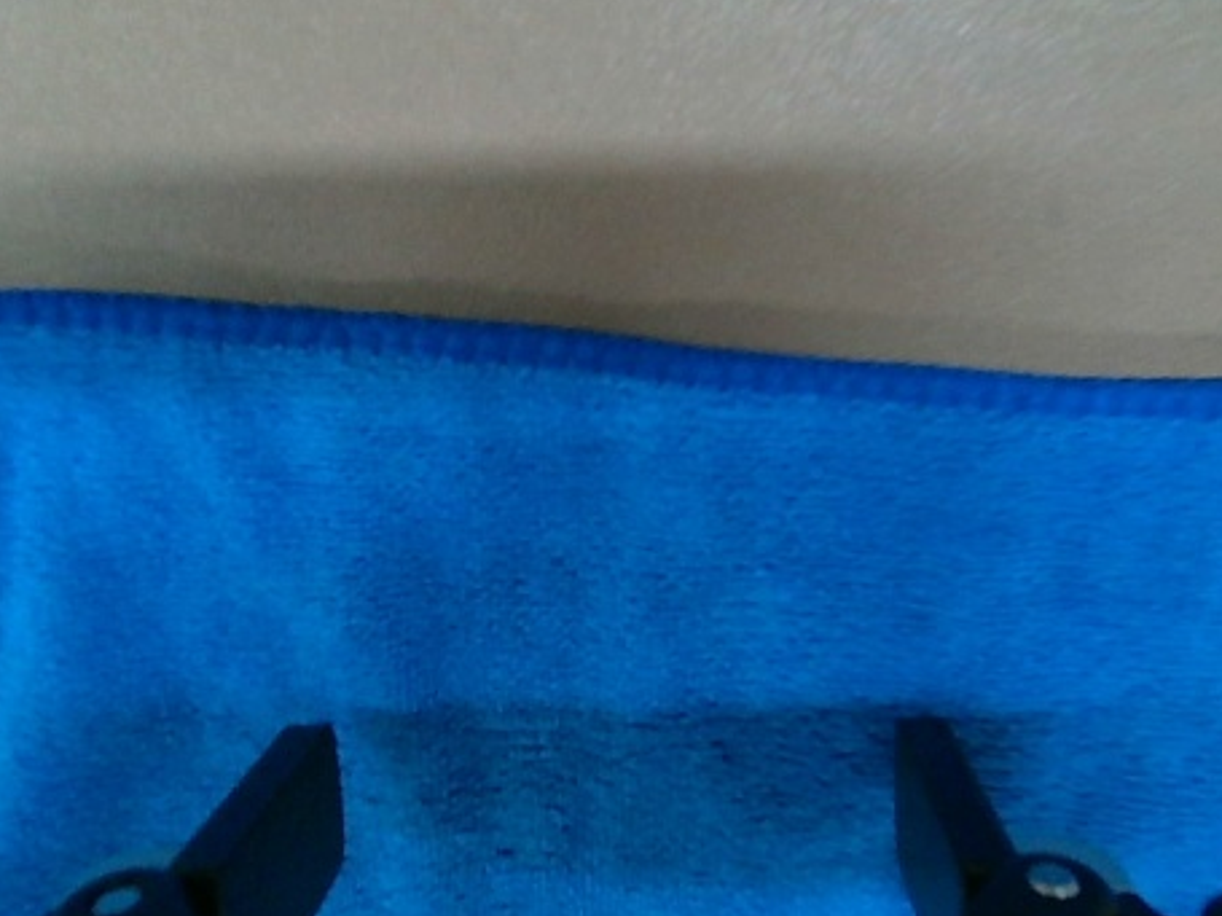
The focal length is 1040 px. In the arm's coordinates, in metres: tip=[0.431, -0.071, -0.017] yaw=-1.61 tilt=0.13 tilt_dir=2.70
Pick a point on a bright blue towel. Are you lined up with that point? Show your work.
Bright blue towel: at (611, 597)
Spot straight below the gripper: (617, 750)
Error right in the picture ≈ 0.002 m
Error up in the picture ≈ 0.031 m
Picture right, in the arm's axes = (cos(yaw), sin(yaw)) = (cos(-1.61), sin(-1.61)) = (-0.039, -0.999)
Picture up, in the arm's axes = (-sin(yaw), cos(yaw)) = (0.999, -0.039)
Move = error right × picture right + error up × picture up = 0.002 × (-0.039, -0.999) + 0.031 × (0.999, -0.039) = (0.031, -0.003) m
New position = tip + move = (0.431, -0.071) + (0.031, -0.003) = (0.462, -0.074) m
Length of the move = √(0.031² + (-0.003)²) = 0.031 m
Lined up (within 0.02 m)? 0.031 ≥ 0.02, so no
